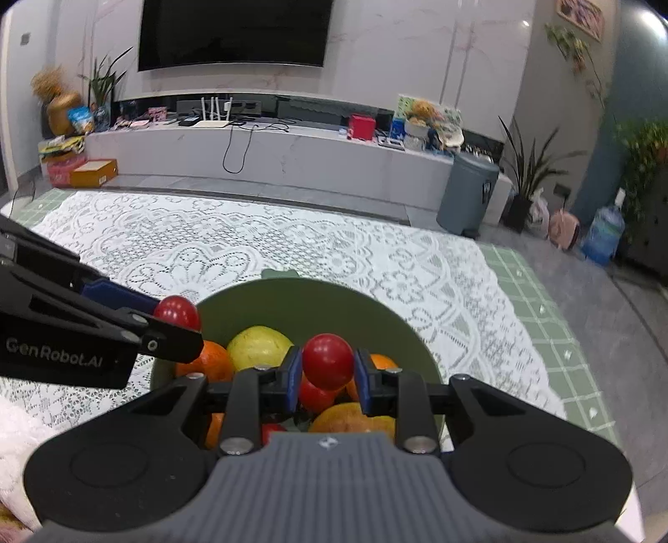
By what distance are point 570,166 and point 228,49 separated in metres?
2.379

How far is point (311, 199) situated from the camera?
5.296 ft

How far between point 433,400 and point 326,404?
149 mm

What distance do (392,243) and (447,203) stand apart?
120.2 cm

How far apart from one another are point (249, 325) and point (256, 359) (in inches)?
1.79

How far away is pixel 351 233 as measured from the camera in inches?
20.42

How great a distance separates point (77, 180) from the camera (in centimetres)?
148.0

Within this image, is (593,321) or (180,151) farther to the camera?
(180,151)

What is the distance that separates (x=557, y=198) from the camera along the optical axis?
1.803m

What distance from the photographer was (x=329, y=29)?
4.210ft

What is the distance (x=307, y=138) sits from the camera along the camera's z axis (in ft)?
5.041

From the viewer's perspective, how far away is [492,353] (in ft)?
1.106

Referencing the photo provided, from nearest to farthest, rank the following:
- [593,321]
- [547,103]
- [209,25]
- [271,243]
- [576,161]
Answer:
[271,243], [593,321], [209,25], [547,103], [576,161]

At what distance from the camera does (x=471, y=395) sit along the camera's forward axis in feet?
0.247

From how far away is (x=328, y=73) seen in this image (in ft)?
4.968

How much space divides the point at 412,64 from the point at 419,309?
5.555ft

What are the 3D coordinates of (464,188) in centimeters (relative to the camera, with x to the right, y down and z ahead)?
(67.0, -46.2, 141.2)

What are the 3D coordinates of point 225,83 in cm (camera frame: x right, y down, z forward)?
(-63.2, -120.3, 155.8)

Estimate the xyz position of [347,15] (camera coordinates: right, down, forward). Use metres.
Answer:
(0.103, -1.477, 1.268)

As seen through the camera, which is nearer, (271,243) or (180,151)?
(271,243)

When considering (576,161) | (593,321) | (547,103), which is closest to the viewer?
(593,321)

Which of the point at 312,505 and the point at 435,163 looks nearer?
the point at 312,505

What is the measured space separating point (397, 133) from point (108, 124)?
1.982m
